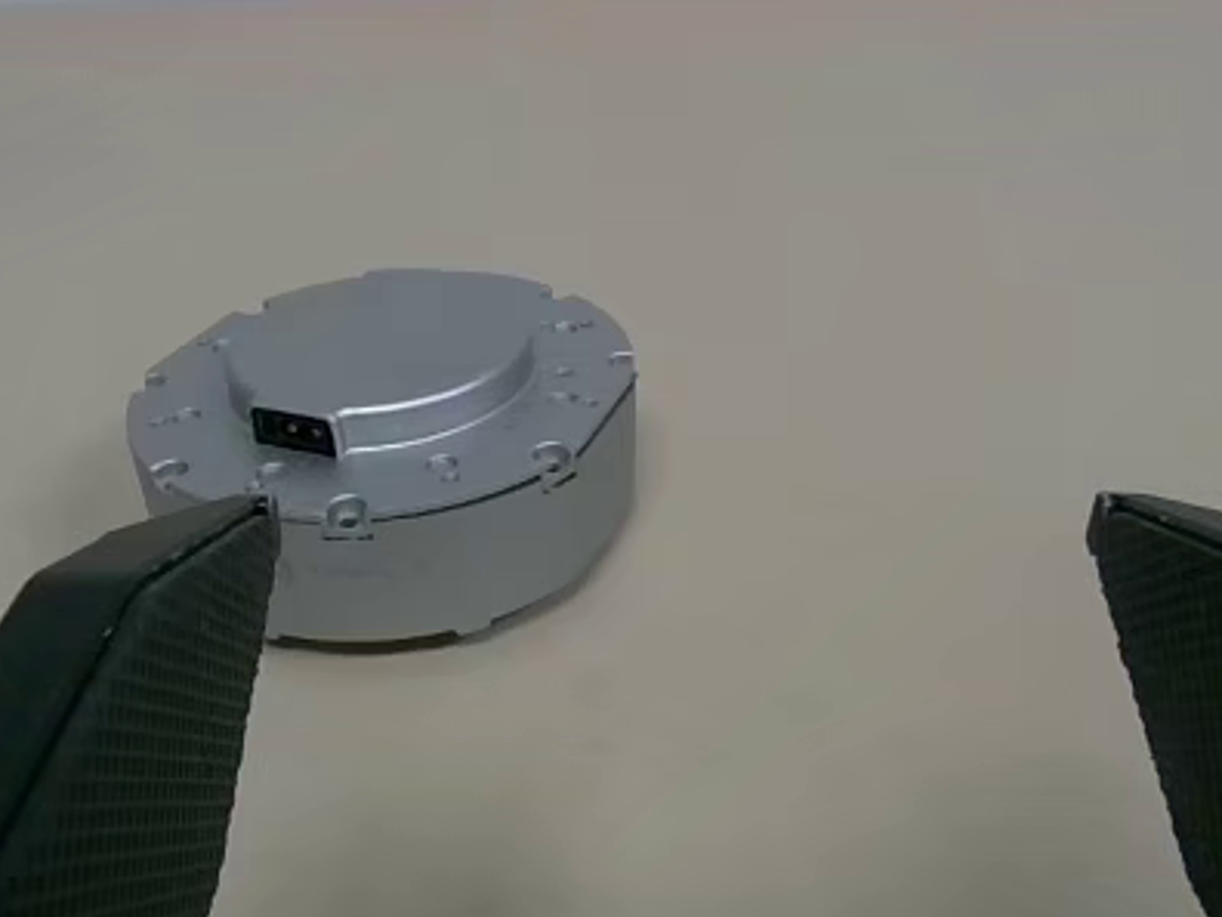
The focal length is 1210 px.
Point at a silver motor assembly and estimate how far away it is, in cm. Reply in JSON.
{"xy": [387, 452], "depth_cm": 20.0}
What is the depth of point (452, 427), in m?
0.20
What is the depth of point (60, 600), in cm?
7.2
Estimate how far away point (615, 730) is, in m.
0.20
